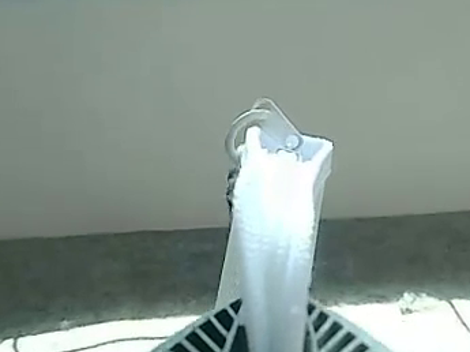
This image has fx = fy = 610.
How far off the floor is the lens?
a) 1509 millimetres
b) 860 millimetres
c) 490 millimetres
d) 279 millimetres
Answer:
d
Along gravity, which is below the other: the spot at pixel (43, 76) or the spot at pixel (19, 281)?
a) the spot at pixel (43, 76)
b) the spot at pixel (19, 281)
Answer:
b
